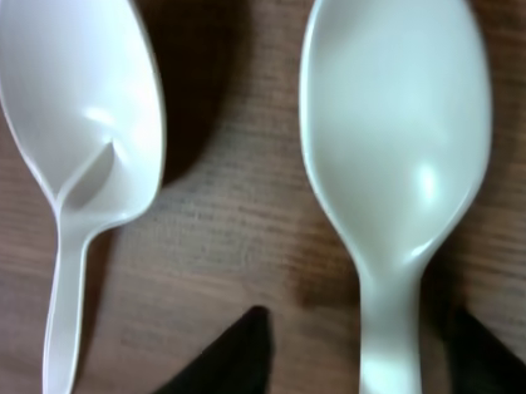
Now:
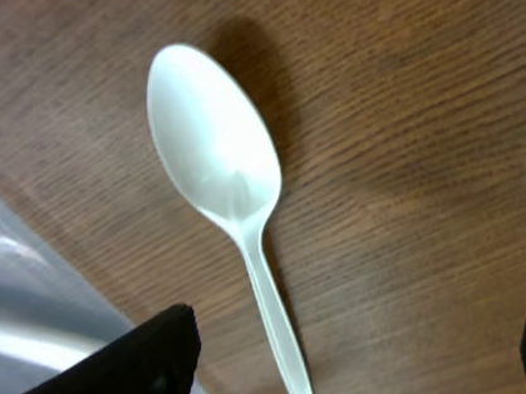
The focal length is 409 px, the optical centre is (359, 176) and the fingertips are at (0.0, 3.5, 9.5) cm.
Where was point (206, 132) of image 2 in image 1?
[79, 78]
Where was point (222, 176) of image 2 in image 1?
[84, 136]
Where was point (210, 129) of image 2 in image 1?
[88, 79]
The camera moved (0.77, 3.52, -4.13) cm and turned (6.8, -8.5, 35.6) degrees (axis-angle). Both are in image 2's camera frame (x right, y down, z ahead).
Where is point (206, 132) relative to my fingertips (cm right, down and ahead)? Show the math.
Match in image 1: (79, 78)
Lens distortion: small
Corrected for the turn = (79, 78) rotated by (-6.8, 8.5, -35.6) degrees = (167, 279)
Disparity in y = 279 - 132 = 147 px
Pixels from centre = 279 - 176 = 103 px
Depth = (focal length × move down - pixels from centre × move ahead) / disparity = (409 × 3.52 - 103 × (-4.13)) / 147 = (1439.68 - (-425.39)) / 147 = 1865.07 / 147 = 12.7 cm
Right of the camera = (x - centre x) × depth / focal length = (206 - 359) × 12.7 / 409 = -4.8 cm
Down from the camera = (y - centre y) × depth / focal length = (132 - 176) × 12.7 / 409 = -1.4 cm
From the fingertips = (right, down, depth) - fingertips = (-4.8, -1.4, 12.7) - (0.0, 3.5, 9.5) = (-4.8, -4.9, 3.2) cm
Is that point where the fingertips would close? no
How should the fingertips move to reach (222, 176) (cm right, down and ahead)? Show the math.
Match in image 1: (84, 136)
Lens distortion: small
Corrected for the turn = (84, 136) rotated by (-6.8, 8.5, -35.6) degrees = (197, 322)
Disparity in y = 322 - 176 = 146 px
Pixels from centre = 322 - 176 = 146 px
Depth = (focal length × move down - pixels from centre × move ahead) / disparity = (409 × 3.52 - 146 × (-4.13)) / 146 = (1439.68 - (-602.98)) / 146 = 2042.66 / 146 = 14.0 cm
Right of the camera = (x - centre x) × depth / focal length = (222 - 359) × 14.0 / 409 = -4.7 cm
Down from the camera = (y - centre y) × depth / focal length = (176 - 176) × 14.0 / 409 = 0.0 cm
From the fingertips = (right, down, depth) - fingertips = (-4.7, 0.0, 14.0) - (0.0, 3.5, 9.5) = (-4.7, -3.5, 4.5) cm
Is that point where the fingertips would close? no
